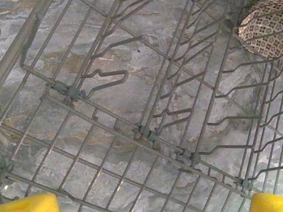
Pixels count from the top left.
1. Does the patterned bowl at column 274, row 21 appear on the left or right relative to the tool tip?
Right.
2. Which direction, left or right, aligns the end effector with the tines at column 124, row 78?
Left.
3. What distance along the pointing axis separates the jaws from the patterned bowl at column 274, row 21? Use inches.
15.4 in.
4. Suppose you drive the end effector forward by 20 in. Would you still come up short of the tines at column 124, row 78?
No.
